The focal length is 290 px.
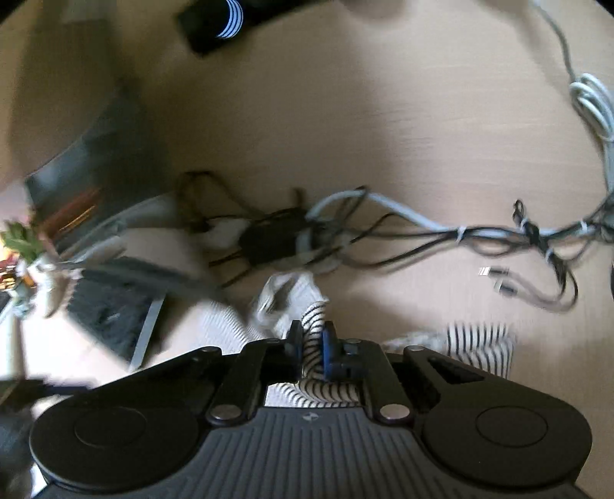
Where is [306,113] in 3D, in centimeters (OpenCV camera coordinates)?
(-0.8, -17.9, 30.7)

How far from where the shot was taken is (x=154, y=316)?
0.333 meters

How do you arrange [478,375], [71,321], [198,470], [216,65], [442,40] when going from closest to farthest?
1. [198,470]
2. [478,375]
3. [442,40]
4. [216,65]
5. [71,321]

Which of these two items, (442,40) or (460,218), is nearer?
(442,40)

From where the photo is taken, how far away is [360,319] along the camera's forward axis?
264mm

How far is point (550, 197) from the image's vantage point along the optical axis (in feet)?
0.772

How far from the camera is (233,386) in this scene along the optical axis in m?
0.067

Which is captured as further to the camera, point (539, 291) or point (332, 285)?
point (332, 285)

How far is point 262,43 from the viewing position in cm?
25.7

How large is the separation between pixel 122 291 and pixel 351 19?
45.8 cm

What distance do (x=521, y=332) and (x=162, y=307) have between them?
1.437 ft

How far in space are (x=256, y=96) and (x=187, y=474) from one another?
1.223ft

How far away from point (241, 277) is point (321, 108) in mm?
237

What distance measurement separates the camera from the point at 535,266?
224mm

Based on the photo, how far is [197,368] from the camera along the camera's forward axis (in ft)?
0.252

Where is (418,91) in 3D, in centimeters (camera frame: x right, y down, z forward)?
(10.7, -17.6, 23.9)

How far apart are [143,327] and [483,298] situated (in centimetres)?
39.2

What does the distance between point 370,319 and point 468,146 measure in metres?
0.209

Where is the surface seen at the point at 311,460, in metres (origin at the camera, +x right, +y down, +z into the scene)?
(0.000, 0.035, 0.043)

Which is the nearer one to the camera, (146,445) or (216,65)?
(146,445)

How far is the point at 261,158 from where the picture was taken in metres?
0.379

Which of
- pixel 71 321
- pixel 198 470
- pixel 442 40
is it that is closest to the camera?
pixel 198 470

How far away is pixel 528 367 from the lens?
0.167 m
